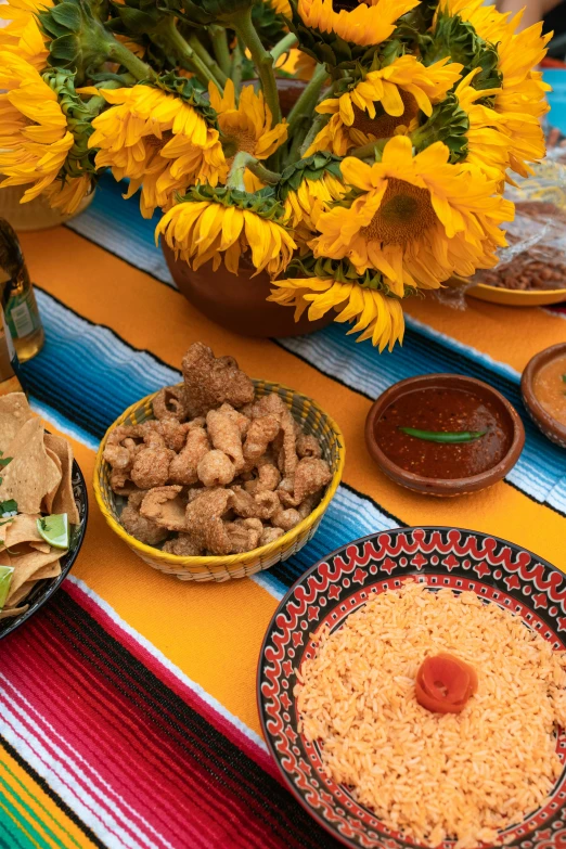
point-to-point distance the woven basket bowl at pixel (231, 561)–pixel (441, 648) = 18.0cm.
range the green chili pepper in salsa at pixel (444, 435) to the small bowl with food at pixel (218, 471) = 23.6cm.
the small bowl with food at pixel (218, 471) depth from viewpoint = 96.2cm.
distant one of the green chili pepper in salsa, the woven basket bowl at pixel (231, 561) = The green chili pepper in salsa.
the sunflower at pixel (414, 218) depth from viewpoint = 92.2cm.
pixel (369, 53)–the sunflower at pixel (414, 218) distance = 13.3cm.
